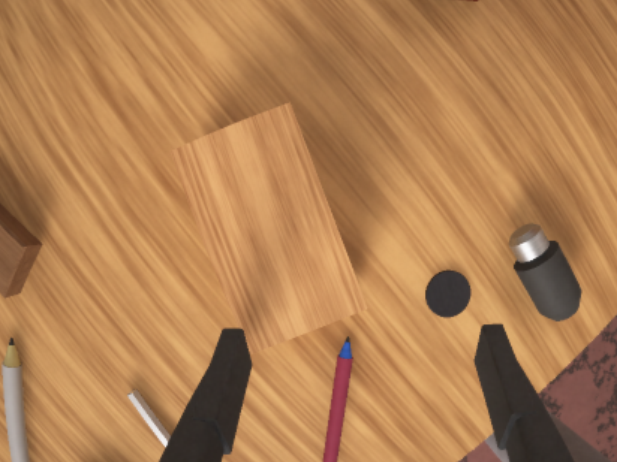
<question>Say whether the arm needs to shift left or right to align with the marker at pixel (18, 435).</question>
<answer>The lateral correction needed for the marker at pixel (18, 435) is to the left.</answer>
<question>Need the left-right offset of the surface at (47, 316) wrt the fingertips. I need it in millimeters.</question>
<answer>The TCP must translate sideways to align with the surface at (47, 316), by 156 millimetres left.</answer>
<question>How far do I shift left or right to line up with the pen at pixel (333, 437) in millimeters?</question>
<answer>The lateral offset of the pen at pixel (333, 437) from the gripper fingertips is 14 millimetres left.</answer>
<question>How far is the pen at pixel (333, 437) in front of your fingers, counting only the gripper's forward direction in millimeters?</question>
<answer>The approach depth from the fingertips to the pen at pixel (333, 437) is about 14 millimetres.</answer>
<question>Looking at the fingertips, which is closer: the plug at pixel (545, 272) or the block at pixel (268, 228)?</question>
<answer>Considering the plug at pixel (545, 272) and the block at pixel (268, 228), the one nearest the gripper tips turns out to be the block.</answer>
<question>how far do the fingers have to go forward to get to the coin
I need it in millimeters.</question>
<answer>The approach-axis offset between the TCP and the coin is 53 millimetres.</answer>
<question>Which side of the fingers is the driver bit on, and how far over in millimeters?</question>
<answer>The sideways correction needed to align the end effector with the driver bit is 96 millimetres left.</answer>
